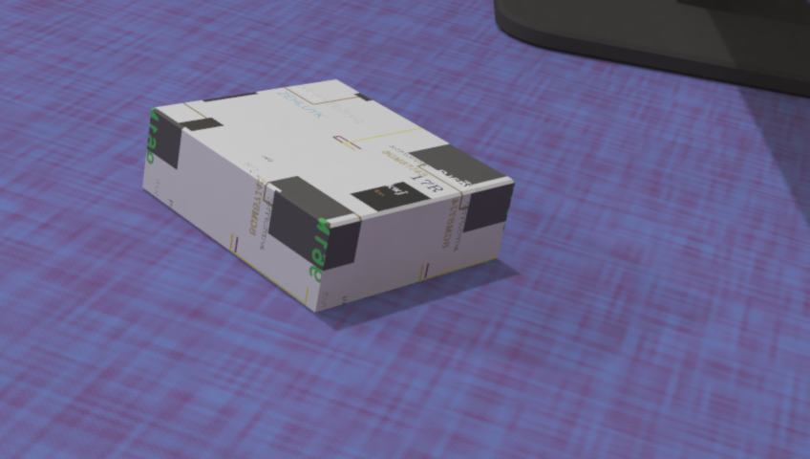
Prompt: the spot at <276, 440> vs the spot at <489, 259>, which is further away
Response: spot at <489, 259>

Prompt: The spot at <45, 163> and the spot at <99, 365>: which of them is farther from the lens?
Response: spot at <45, 163>

Prompt: Depth to the box at <326, 190>, please. Give it in centimetres. Just the number.
Response: 40

Prompt: What distance is the spot at <766, 432> from the camera at? Give it in centimetres. Just the number.
Response: 38

